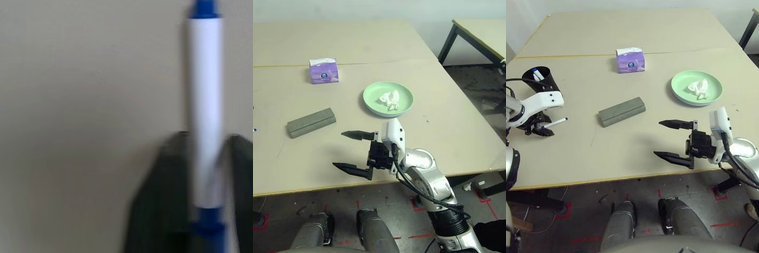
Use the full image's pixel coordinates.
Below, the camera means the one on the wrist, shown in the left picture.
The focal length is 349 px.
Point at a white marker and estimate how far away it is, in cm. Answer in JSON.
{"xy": [204, 104], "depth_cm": 12.3}
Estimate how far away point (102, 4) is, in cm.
12.0
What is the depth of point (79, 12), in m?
0.123
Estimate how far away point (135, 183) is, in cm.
14.4
